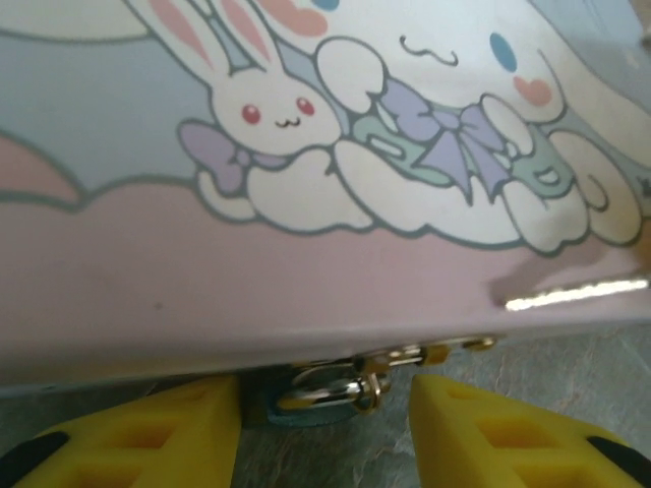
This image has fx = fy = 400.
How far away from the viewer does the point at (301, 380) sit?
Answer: The depth is 8.3 centimetres.
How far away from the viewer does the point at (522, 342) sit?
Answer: The depth is 14.7 centimetres.
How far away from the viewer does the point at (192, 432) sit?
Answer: The depth is 6.5 centimetres.
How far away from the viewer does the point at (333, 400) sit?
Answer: The depth is 8.6 centimetres.
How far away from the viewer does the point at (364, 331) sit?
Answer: The depth is 6.5 centimetres.
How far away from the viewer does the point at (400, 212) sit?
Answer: The depth is 7.1 centimetres.
